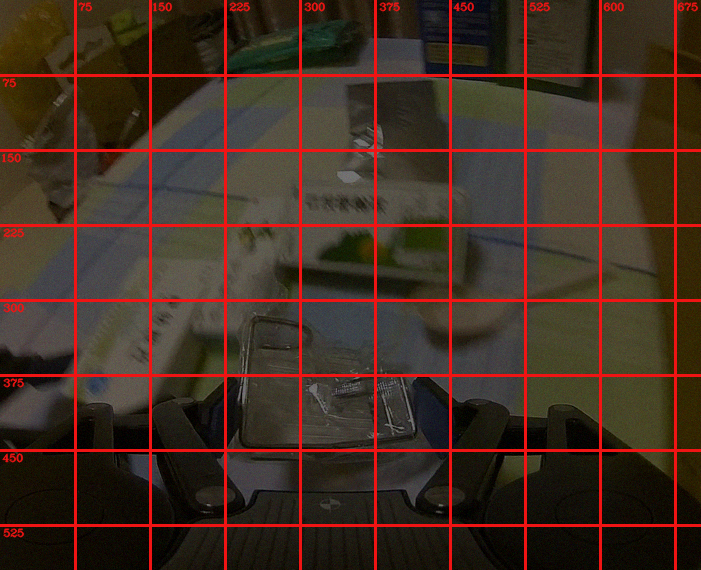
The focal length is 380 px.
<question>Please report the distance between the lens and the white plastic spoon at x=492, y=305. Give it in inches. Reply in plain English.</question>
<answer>The depth is 8.7 inches.</answer>
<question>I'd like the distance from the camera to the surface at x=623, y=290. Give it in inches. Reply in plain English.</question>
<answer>Somewhere near 8.4 inches.</answer>
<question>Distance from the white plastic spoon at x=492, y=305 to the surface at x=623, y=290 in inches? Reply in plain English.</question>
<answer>Around 3.9 inches.</answer>
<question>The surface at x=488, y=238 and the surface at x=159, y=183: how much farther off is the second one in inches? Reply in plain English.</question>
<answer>Depth difference is 4.5 inches.</answer>
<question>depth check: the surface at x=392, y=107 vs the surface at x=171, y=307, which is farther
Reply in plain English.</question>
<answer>The surface at x=392, y=107 is further away.</answer>
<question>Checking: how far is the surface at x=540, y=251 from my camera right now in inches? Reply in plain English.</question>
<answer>It's roughly 9.6 inches from the lens.</answer>
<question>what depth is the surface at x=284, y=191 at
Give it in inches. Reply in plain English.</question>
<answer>It's about 12.8 inches away.</answer>
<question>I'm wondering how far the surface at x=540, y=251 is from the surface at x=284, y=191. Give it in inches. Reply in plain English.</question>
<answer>Best guess: 8.3 inches.</answer>
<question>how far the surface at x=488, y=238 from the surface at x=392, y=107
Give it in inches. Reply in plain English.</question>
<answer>My estimate is 4.8 inches.</answer>
